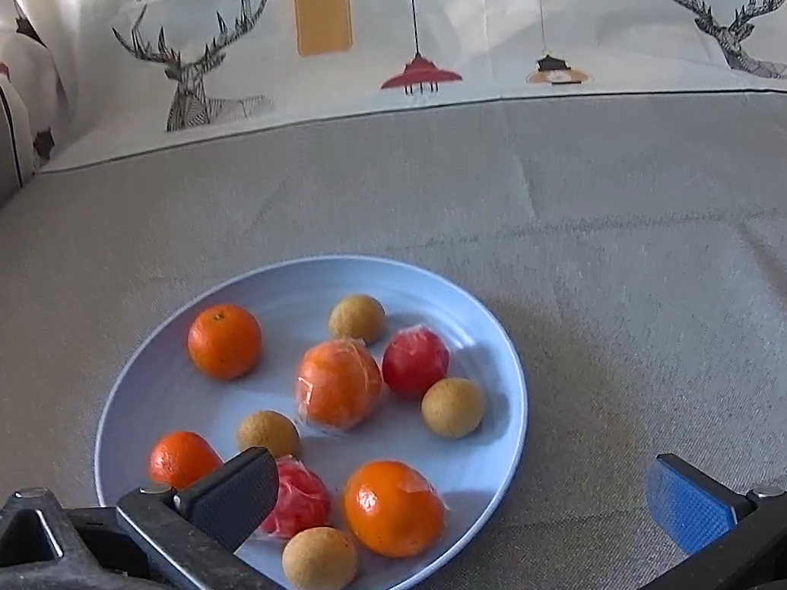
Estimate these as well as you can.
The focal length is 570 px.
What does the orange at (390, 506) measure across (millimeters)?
39

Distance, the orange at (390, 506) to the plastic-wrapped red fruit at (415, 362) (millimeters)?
75

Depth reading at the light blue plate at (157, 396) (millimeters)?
260

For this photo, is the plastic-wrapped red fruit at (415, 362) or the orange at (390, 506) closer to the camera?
orange

